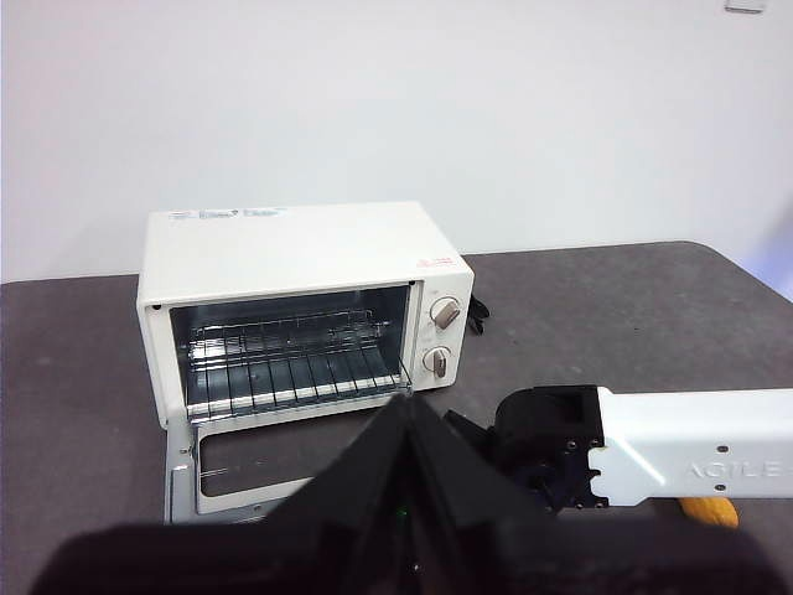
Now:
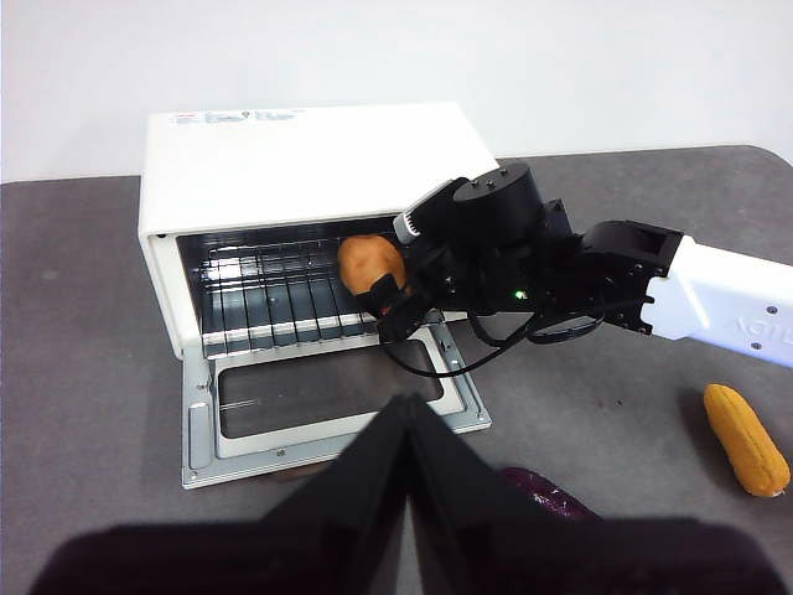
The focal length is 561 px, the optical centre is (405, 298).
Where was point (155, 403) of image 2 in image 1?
[138, 472]
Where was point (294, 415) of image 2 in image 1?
[271, 480]
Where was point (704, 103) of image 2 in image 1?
[639, 205]
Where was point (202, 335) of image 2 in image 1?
[187, 406]
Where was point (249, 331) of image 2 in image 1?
[231, 402]
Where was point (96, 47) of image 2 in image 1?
[103, 163]
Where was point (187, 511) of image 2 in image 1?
hidden
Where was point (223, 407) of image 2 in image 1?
[204, 473]
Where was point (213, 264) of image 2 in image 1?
[199, 344]
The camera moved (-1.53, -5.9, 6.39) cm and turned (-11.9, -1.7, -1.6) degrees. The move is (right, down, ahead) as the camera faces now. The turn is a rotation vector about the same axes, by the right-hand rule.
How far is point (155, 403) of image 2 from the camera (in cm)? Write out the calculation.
Match in image 1: (138, 472)
Lens distortion: small
Corrected for the turn = (138, 472) rotated by (11.9, 1.7, 1.6) degrees = (165, 342)
Parallax in y = 342 - 403 = -61 px
Pixels from centre = 342 - 298 = 44 px
Depth = (focal length × move down - pixels from centre × move ahead) / parallax = (561 × (-5.9) - 44 × 6.39) / (-61) = (-3309.9 - 281.16) / (-61) = -3591.06 / (-61) = 58.9 cm
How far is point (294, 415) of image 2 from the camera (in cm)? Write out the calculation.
Match in image 1: (271, 480)
Lens distortion: small
Corrected for the turn = (271, 480) rotated by (11.9, 1.7, 1.6) degrees = (291, 354)
Parallax in y = 354 - 415 = -61 px
Pixels from centre = 354 - 298 = 56 px
Depth = (focal length × move down - pixels from centre × move ahead) / parallax = (561 × (-5.9) - 56 × 6.39) / (-61) = (-3309.9 - 357.84) / (-61) = -3667.74 / (-61) = 60.1 cm
